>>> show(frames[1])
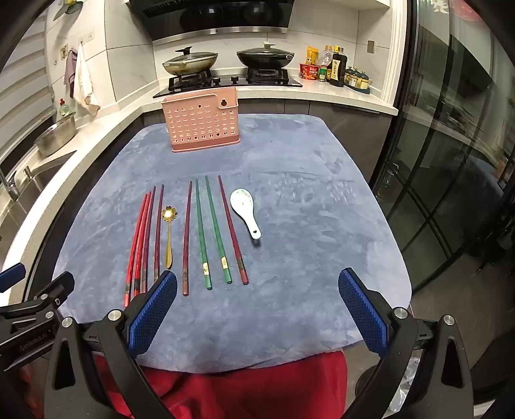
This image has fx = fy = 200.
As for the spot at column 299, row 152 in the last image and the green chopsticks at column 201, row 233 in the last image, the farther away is the spot at column 299, row 152 in the last image.
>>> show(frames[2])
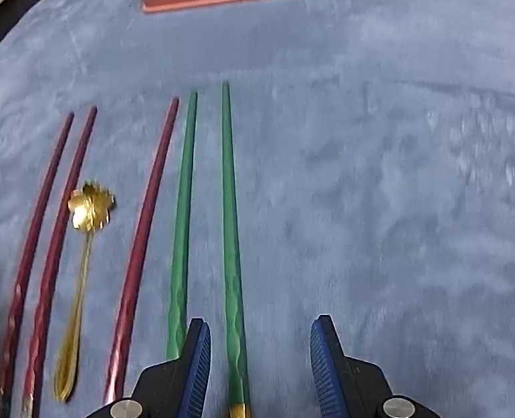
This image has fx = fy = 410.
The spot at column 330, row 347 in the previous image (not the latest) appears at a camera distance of 0.199 m.
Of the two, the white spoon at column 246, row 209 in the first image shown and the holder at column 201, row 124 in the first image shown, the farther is the holder.
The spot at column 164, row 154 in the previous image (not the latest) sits 0.483 m from the camera.
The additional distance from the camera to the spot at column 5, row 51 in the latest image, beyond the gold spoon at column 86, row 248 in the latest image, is 0.181 m.
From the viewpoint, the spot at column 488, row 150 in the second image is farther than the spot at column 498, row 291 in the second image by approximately 0.045 m.
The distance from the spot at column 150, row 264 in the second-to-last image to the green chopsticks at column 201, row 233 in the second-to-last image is 0.099 m.
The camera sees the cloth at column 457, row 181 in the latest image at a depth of 0.200 m.
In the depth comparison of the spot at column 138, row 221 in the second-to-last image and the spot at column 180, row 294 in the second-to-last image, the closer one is the spot at column 180, row 294 in the second-to-last image.
